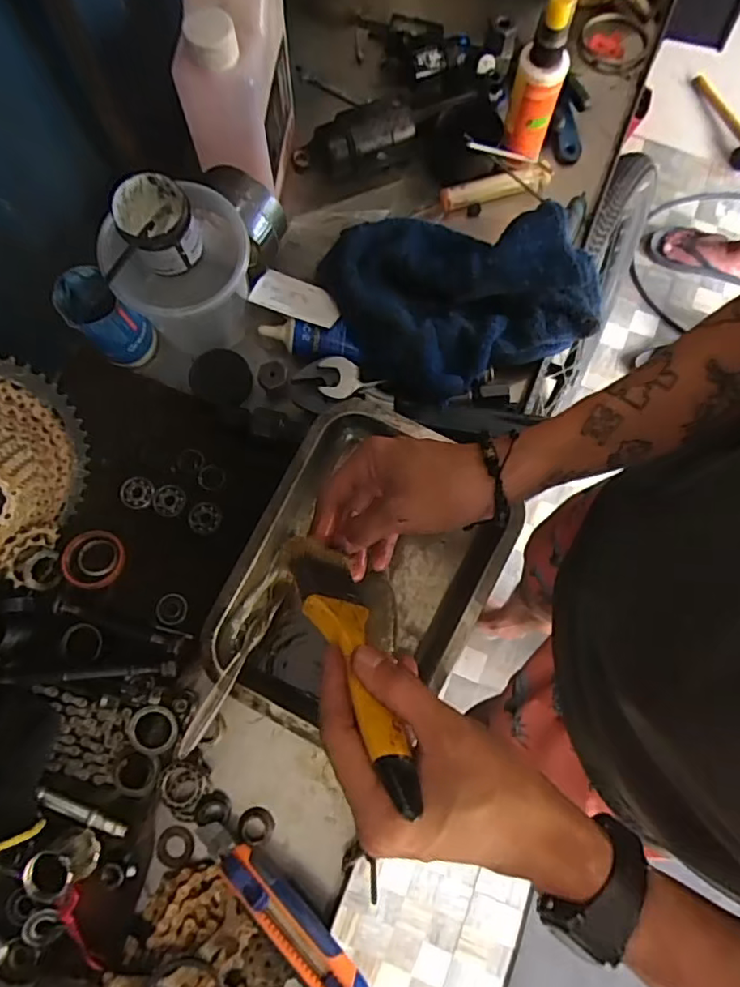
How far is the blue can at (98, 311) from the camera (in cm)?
48.5
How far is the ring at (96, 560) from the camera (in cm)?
47.6
